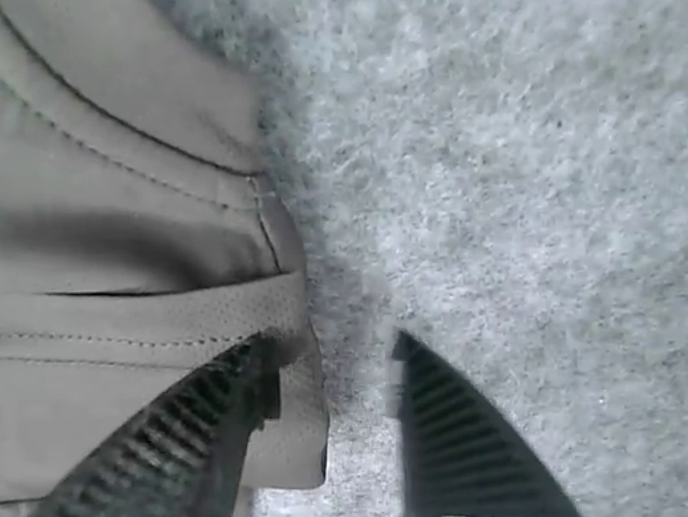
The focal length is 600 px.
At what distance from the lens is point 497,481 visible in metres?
0.09

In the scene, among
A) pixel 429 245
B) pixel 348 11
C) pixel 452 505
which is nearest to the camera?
pixel 452 505

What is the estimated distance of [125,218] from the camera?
125 millimetres

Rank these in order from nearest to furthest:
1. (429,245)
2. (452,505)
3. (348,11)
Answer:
(452,505) → (348,11) → (429,245)

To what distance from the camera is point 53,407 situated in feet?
0.51

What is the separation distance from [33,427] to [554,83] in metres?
0.15

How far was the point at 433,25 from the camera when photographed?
0.11 metres

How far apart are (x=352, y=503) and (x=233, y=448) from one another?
9.5 cm

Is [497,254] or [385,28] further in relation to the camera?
[497,254]

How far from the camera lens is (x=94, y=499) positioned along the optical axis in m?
0.08

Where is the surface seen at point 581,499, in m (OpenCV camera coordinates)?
(0.072, 0.073, 0.187)

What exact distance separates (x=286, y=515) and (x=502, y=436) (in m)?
0.11

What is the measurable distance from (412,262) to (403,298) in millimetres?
11

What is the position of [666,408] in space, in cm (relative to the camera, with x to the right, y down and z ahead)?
(8.6, 4.0, 16.6)

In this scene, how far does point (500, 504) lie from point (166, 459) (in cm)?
5.0

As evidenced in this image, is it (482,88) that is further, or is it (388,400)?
(388,400)

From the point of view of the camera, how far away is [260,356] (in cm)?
12.7

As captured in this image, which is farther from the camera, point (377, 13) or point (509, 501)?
point (377, 13)

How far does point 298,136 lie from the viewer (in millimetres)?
123

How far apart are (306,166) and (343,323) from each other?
0.04m

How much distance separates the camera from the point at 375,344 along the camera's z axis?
15.3 centimetres

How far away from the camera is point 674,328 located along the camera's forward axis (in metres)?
0.15

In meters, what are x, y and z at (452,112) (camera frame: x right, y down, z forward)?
(0.021, -0.029, 0.121)
